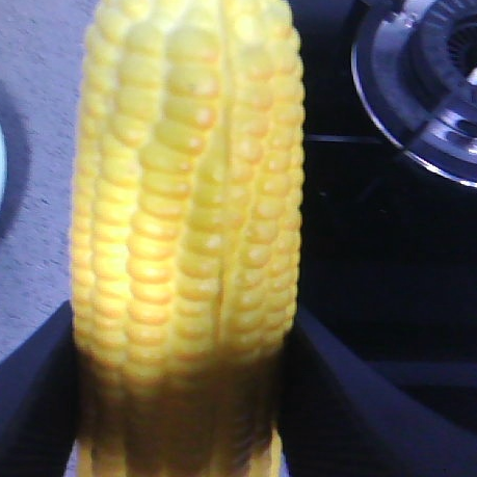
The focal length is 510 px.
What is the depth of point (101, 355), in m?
0.091
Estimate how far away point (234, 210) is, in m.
0.086
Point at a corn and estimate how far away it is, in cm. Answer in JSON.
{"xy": [188, 165], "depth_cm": 8.3}
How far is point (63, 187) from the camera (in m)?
0.336
